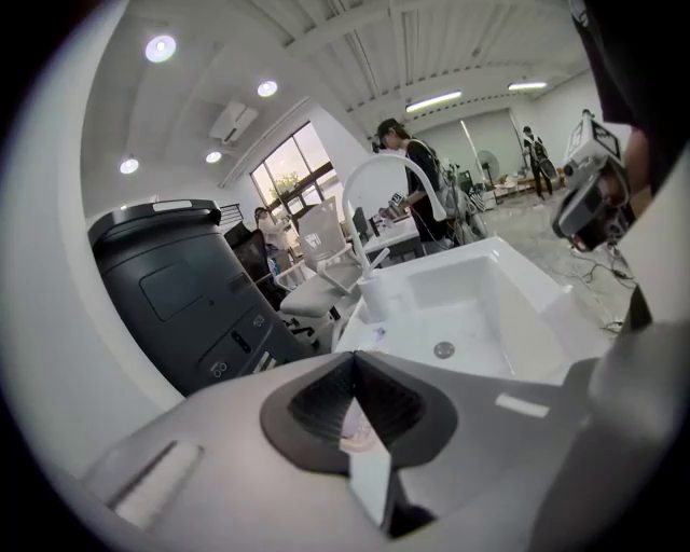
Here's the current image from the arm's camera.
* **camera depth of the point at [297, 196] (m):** 5.20
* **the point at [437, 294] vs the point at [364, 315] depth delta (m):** 0.09
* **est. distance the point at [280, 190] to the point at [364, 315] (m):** 6.23
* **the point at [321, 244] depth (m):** 1.06
